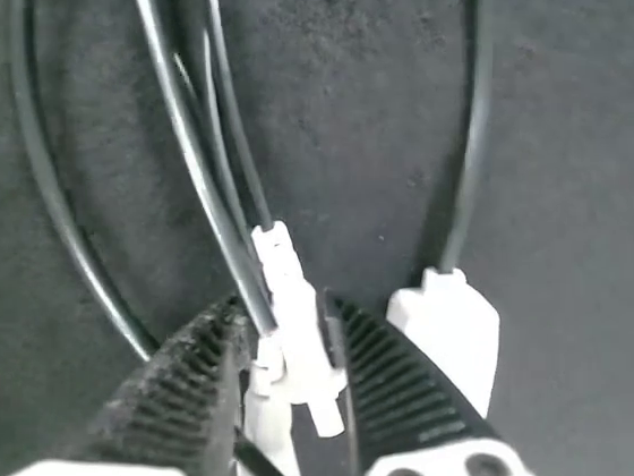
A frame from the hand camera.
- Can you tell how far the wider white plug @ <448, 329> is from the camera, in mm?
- 140 mm
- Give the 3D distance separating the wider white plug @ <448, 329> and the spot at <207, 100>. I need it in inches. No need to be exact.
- 3 in
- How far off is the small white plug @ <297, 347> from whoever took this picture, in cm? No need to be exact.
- 13 cm
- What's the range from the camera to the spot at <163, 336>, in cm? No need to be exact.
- 15 cm
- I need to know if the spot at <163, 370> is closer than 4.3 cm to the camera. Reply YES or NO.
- NO
